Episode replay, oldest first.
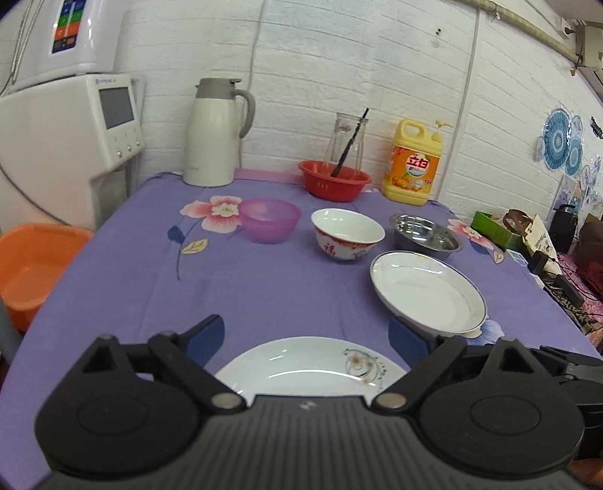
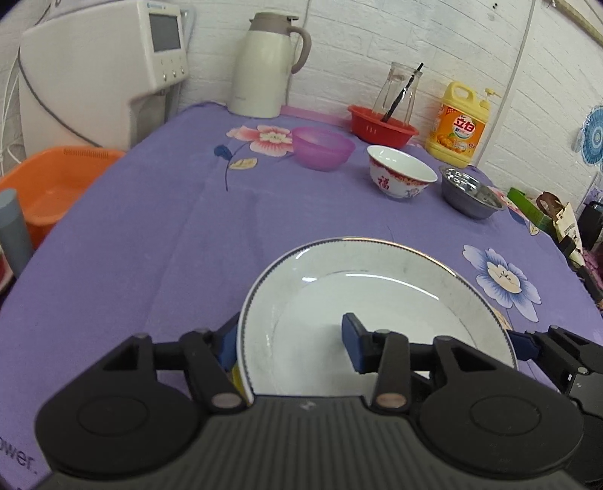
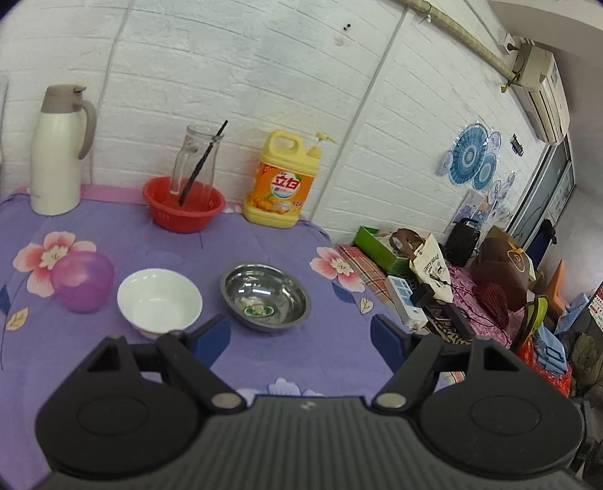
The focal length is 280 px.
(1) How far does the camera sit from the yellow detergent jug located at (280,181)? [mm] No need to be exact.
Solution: 645 mm
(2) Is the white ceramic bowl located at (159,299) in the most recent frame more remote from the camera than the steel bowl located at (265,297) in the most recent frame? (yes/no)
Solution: no
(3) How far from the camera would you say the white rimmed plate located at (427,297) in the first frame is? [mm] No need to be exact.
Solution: 374 mm
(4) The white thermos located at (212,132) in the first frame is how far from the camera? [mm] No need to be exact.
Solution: 556 mm
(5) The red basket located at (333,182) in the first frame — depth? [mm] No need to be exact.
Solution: 618 mm
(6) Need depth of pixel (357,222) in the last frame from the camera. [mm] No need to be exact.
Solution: 1019 mm
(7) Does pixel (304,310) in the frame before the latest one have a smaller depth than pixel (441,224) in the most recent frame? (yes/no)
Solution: yes
